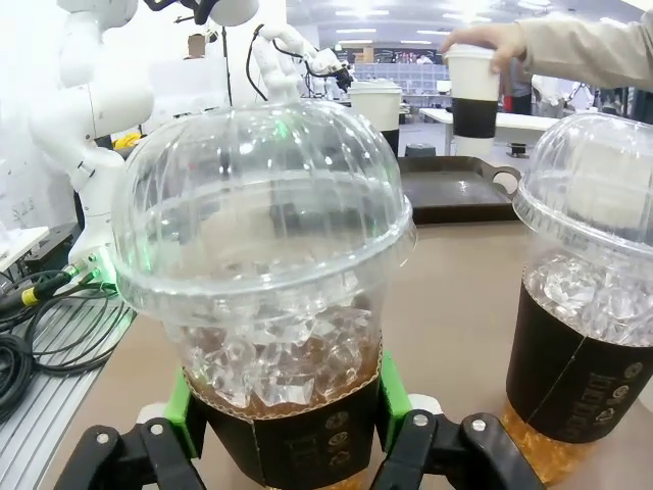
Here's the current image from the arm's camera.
* **camera range to the spot at pixel (229, 198) (inches):** 3.0
* **range to the spot at pixel (363, 33) (inches):** 194.4
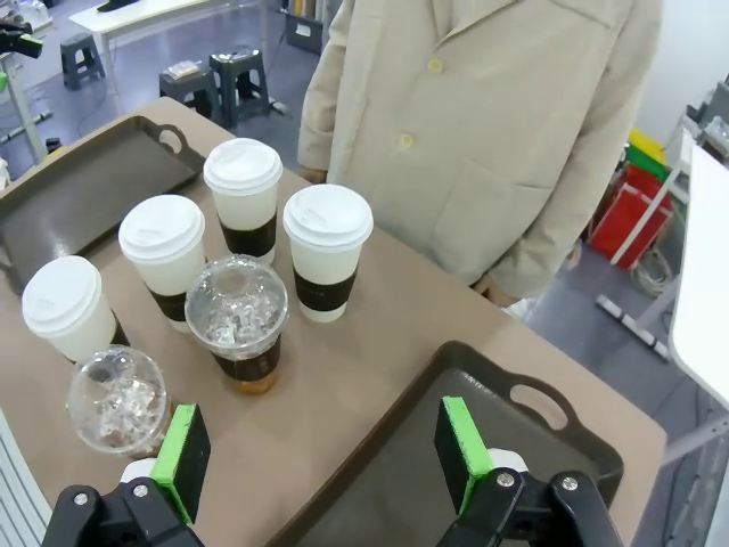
* **camera range to the spot at pixel (555, 32) (inches):** 13.6
* **range to the spot at pixel (370, 362) (inches):** 19.2
